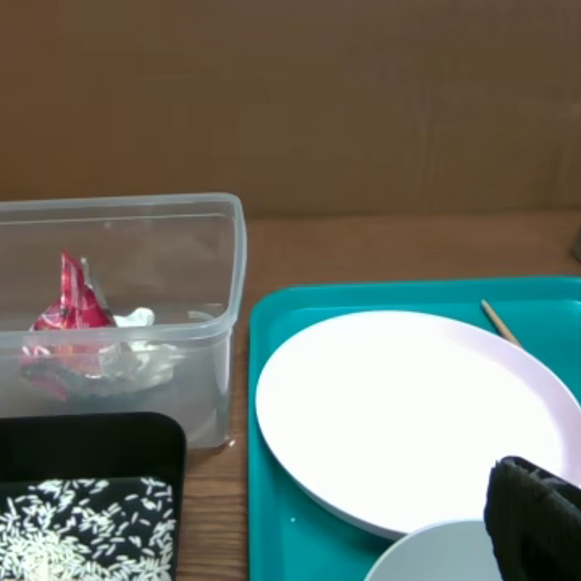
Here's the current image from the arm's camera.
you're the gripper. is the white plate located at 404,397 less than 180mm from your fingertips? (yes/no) No.
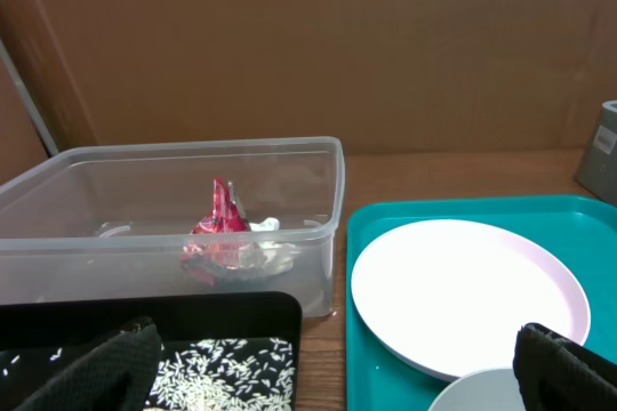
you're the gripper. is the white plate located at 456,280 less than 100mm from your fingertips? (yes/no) No.
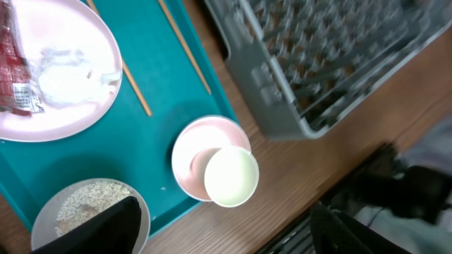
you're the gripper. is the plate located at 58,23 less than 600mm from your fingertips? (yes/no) Yes.
